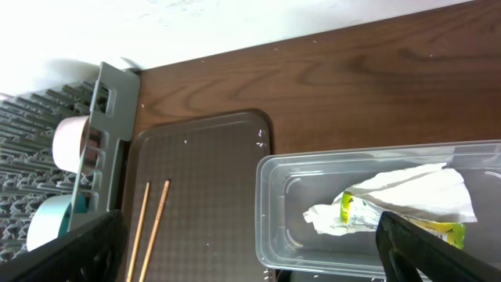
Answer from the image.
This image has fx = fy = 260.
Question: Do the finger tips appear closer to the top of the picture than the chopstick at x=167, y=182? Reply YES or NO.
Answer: NO.

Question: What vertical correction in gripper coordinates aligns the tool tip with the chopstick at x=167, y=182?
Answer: Shift 20.3 centimeters down.

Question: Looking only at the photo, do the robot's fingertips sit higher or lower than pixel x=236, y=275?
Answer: In the photo, the robot's fingertips appear higher than pixel x=236, y=275.

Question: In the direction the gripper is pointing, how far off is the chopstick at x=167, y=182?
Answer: About 33.1 centimeters, forward only.

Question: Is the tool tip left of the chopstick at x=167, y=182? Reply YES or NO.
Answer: NO

